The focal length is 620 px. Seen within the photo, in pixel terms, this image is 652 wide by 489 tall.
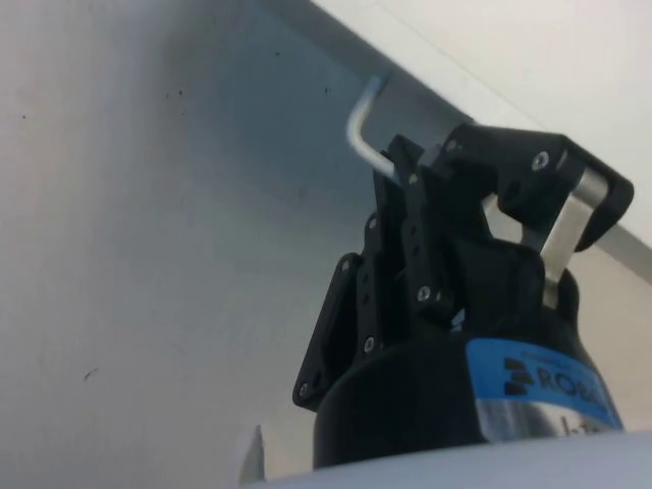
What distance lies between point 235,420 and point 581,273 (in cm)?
33.2

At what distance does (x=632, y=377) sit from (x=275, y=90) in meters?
0.407

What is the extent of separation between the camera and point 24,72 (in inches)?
19.32

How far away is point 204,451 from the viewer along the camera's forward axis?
560 mm

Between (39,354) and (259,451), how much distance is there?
0.686ft

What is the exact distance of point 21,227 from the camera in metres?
0.514

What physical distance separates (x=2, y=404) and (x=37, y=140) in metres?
0.232

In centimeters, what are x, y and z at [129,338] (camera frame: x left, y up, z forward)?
(17.1, -7.2, 53.7)

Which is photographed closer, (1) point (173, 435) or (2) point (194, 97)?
(2) point (194, 97)

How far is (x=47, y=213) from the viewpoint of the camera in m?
0.513

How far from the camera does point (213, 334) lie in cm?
54.0

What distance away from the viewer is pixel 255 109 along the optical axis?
0.506 metres

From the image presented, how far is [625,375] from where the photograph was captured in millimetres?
567

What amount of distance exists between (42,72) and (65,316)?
0.654 ft

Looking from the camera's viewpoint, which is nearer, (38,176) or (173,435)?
(38,176)

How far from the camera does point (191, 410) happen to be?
552 millimetres

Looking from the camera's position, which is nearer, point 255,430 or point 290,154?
point 290,154

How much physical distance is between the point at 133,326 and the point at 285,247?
0.484ft

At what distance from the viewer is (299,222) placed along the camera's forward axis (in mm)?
526

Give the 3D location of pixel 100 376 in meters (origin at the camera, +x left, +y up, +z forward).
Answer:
(0.198, -0.105, 0.542)

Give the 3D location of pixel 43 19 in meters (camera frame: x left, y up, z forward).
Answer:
(0.220, 0.183, 0.484)
